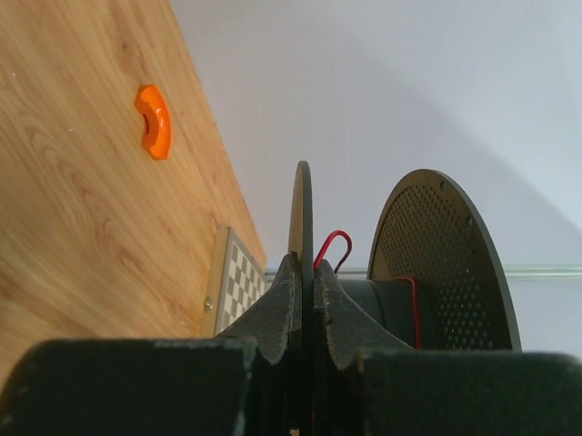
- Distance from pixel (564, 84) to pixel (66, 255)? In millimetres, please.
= 724
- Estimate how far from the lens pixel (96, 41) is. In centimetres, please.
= 40.1
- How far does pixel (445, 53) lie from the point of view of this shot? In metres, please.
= 0.582
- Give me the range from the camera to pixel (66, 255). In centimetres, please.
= 35.2
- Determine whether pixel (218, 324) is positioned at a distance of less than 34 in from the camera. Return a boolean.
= True
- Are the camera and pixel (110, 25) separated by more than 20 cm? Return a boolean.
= True
